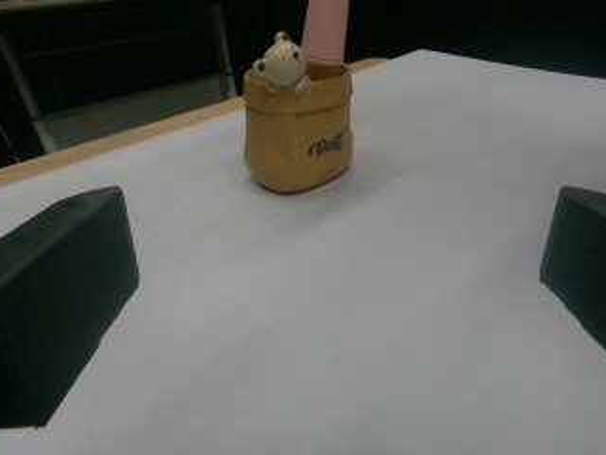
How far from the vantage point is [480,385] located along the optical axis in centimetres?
16.5

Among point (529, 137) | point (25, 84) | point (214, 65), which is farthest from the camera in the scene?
point (214, 65)

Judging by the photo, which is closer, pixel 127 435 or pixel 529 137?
pixel 127 435

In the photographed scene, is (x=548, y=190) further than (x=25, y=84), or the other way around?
(x=25, y=84)

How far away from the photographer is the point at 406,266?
230mm

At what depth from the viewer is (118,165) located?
368 mm

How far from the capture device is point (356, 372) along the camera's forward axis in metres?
0.175

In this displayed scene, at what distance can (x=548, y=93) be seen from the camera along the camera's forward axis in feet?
1.482

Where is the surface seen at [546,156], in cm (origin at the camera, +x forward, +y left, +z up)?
(33.1, -20.2, 5.9)

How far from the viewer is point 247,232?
10.58 inches

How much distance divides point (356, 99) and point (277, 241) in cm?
28.2

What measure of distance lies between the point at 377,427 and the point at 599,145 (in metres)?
0.330

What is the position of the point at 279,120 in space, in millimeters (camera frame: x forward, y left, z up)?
(275, 16, 71)

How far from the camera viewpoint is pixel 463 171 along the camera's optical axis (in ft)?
1.043

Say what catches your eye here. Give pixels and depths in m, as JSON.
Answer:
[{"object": "pink handle", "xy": [324, 29], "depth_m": 0.274}, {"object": "holder", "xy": [298, 129], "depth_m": 0.276}]

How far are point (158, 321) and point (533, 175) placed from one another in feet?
0.918

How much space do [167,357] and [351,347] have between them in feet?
0.275

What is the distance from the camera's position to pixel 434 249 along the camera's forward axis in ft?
0.791
